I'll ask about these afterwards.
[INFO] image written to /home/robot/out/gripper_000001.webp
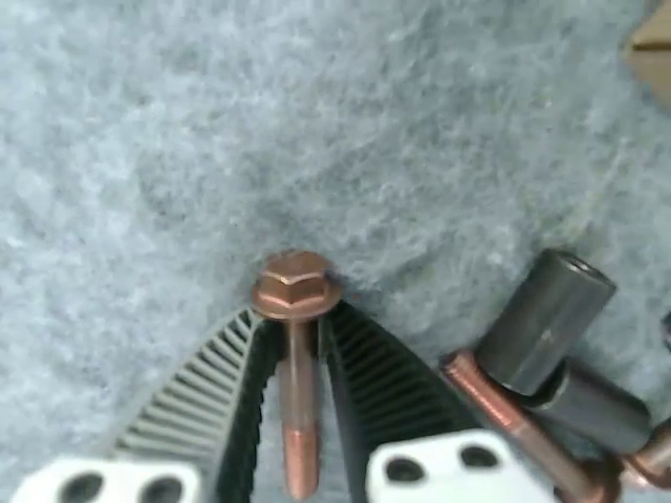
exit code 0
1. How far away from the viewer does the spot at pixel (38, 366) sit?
11.6 centimeters
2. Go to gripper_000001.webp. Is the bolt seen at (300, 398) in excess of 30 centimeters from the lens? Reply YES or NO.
NO
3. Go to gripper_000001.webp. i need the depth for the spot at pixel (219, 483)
7.3 centimeters
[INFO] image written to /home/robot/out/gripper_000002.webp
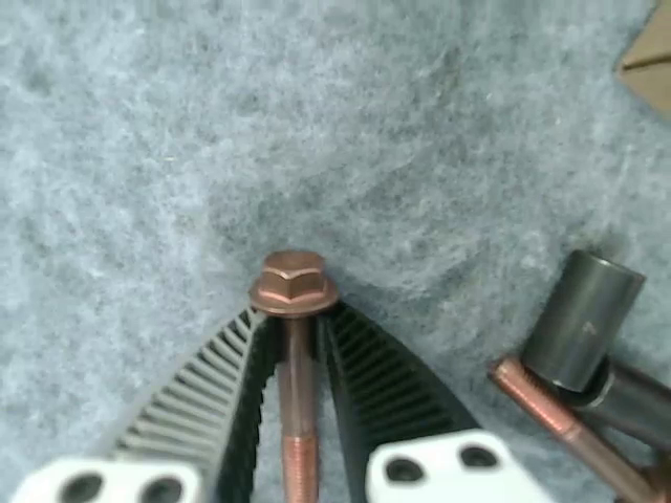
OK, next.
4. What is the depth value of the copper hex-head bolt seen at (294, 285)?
10.8 centimeters
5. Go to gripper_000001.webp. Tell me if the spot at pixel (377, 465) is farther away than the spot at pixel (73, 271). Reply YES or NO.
NO
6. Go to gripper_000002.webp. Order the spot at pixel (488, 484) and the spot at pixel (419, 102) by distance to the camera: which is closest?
The spot at pixel (488, 484)
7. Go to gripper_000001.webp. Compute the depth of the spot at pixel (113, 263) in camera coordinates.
10.6 centimeters
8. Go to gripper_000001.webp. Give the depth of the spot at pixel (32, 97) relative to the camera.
9.2 centimeters
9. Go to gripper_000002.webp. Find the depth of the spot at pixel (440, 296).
12.4 centimeters
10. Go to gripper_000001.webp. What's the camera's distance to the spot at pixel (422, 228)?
10.8 centimeters
